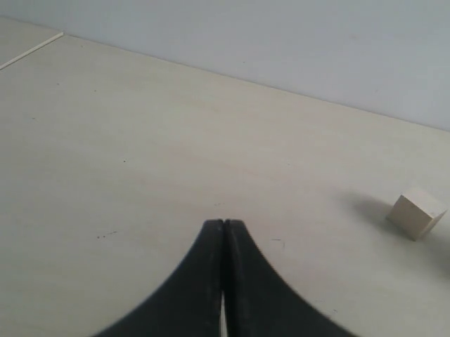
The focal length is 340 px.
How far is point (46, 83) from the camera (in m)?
0.525
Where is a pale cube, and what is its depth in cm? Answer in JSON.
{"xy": [418, 213], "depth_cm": 39.2}
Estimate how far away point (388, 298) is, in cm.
33.0
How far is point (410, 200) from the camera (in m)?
0.399
